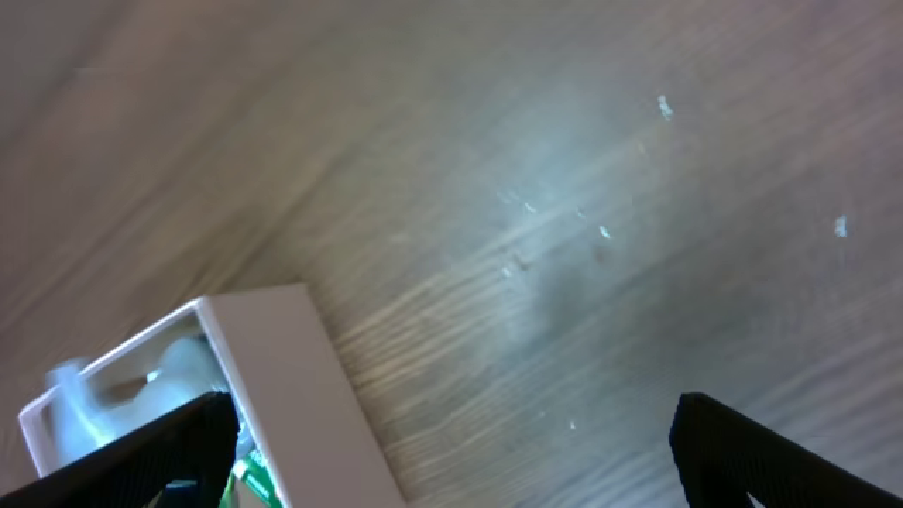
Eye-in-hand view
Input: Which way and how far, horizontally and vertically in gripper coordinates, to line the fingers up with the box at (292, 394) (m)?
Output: Left by 0.101 meters, down by 0.134 meters.
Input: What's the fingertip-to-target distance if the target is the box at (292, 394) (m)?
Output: Around 0.230 meters.
